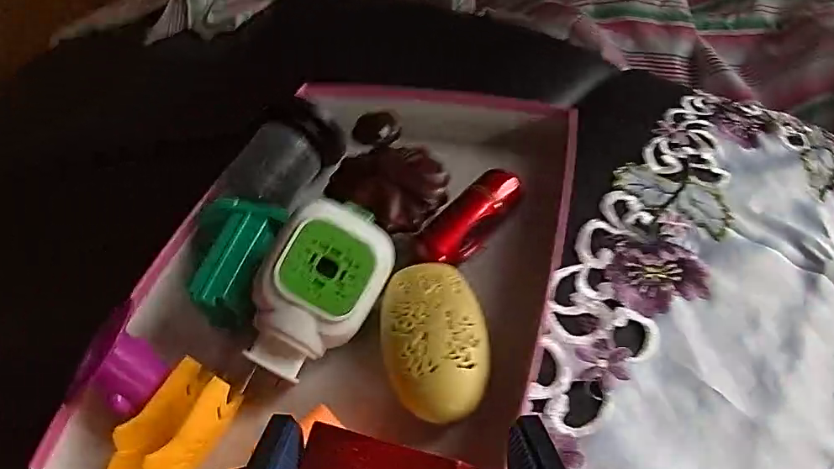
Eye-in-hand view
What's the range from the camera to the striped fabric seen at (804,24), in cm?
40
How wide must the gripper open to fit around the yellow shell seen at (436,339), in cm?
4
what depth is the yellow shell seen at (436,339) at
[cm]
20
